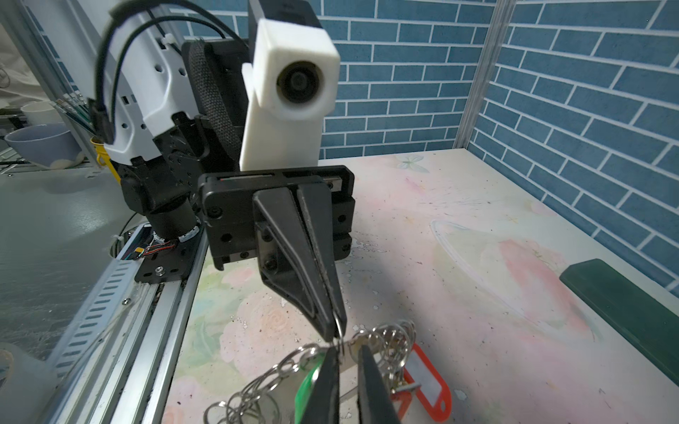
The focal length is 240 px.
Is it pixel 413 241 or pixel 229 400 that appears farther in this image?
pixel 413 241

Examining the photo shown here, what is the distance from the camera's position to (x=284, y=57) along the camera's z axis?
88mm

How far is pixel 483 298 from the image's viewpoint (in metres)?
0.353

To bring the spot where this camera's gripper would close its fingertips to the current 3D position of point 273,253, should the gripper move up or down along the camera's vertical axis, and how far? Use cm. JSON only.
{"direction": "up", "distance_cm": 3.3}

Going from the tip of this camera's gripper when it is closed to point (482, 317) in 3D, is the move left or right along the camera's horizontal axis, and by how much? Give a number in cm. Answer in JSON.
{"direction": "right", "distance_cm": 18.9}

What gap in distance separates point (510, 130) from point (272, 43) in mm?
751

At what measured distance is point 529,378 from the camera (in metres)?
0.275

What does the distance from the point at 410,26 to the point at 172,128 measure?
2.057 ft

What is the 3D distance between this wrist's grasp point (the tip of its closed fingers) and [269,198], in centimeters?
8.1

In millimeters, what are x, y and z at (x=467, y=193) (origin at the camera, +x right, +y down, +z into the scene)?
(287, -61, 564)

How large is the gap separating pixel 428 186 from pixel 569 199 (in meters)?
0.299

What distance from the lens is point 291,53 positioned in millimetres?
88

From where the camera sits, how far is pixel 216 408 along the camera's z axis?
244 millimetres

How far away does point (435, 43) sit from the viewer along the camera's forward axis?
62.9 cm

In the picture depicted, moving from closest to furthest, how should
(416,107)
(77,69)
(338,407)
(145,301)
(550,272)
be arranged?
(338,407), (77,69), (145,301), (550,272), (416,107)

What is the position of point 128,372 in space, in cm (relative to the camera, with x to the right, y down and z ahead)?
(-24.8, 16.1, 27.2)

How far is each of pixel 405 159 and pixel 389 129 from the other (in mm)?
116

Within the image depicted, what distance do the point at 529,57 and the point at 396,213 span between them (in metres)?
0.497

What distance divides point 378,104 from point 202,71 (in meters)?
0.605

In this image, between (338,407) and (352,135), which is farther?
(352,135)

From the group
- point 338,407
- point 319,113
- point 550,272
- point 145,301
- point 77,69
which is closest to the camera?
point 338,407

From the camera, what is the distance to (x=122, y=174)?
0.314 m

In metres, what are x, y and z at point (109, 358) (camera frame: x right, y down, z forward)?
(-0.272, 0.147, 0.275)

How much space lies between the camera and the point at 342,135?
2.322 ft

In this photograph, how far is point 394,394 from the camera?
0.177 meters

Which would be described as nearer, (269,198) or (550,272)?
(269,198)

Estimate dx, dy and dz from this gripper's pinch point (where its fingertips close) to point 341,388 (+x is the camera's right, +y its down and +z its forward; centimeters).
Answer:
(-0.3, 11.9, 16.5)
